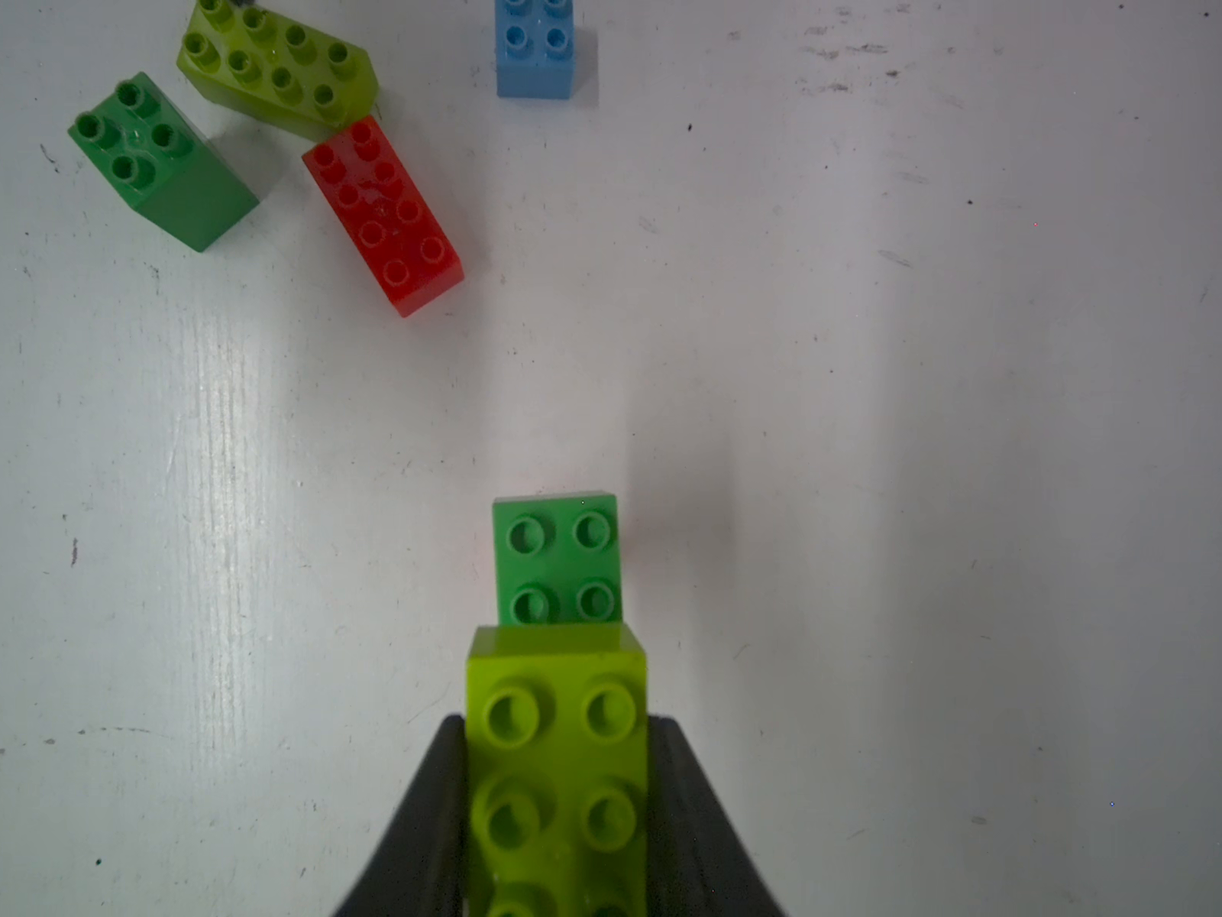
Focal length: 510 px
Prompt: Is the gripper opening of 0.07 m wide enough to fit around the wide green brick at pixel (153,157)?
Response: yes

Prompt: For horizontal centring in the photo, must the wide green brick at pixel (153,157) travel left or right?
Response: right

Prompt: Depth relative to the camera, the wide green brick at pixel (153,157) vs the lime brick at pixel (555,682): closer or farther?
Response: farther

Prompt: To get the blue brick at pixel (519,36) over to the wide green brick at pixel (153,157), would it have to go right or left in the image?
Response: left

Prompt: Getting the wide green brick at pixel (153,157) to the lime brick at pixel (555,682) means moving it which way on screen, right or left?
Response: right

Prompt: Is the lime brick at pixel (555,682) at a larger or smaller distance from the camera than the blue brick at pixel (519,36)? Say farther or closer.
Response: closer

Prompt: In the image, to move the lime brick at pixel (555,682) to the blue brick at pixel (519,36), is the direction down or up?
Response: up

Prompt: Regarding the picture, is the lime brick at pixel (555,682) down or up from the wide green brick at pixel (153,157)?
Response: down

